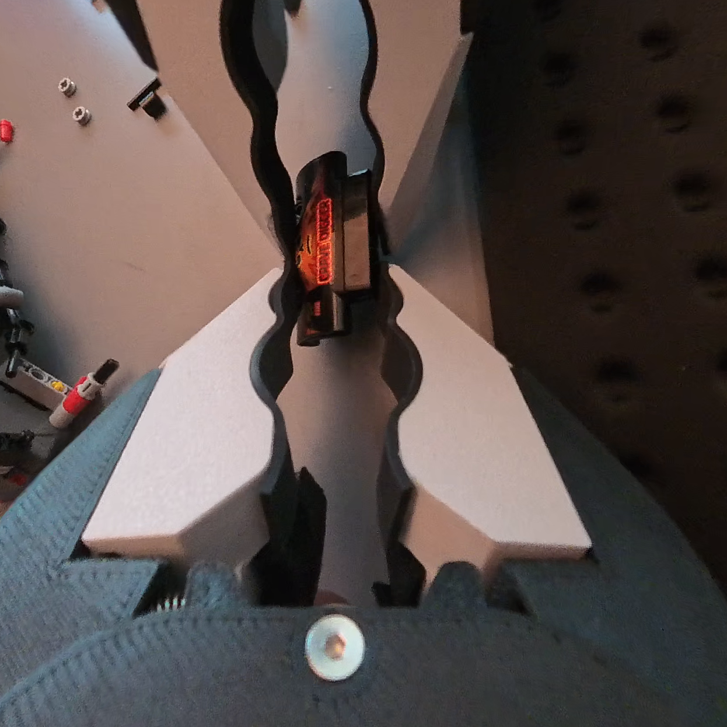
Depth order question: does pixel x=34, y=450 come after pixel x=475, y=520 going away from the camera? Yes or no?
Yes.
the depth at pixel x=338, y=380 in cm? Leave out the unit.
15.4
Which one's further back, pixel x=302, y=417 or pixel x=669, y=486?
pixel x=302, y=417
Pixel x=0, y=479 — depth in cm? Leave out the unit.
15.1
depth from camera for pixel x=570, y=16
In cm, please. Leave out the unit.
12.7
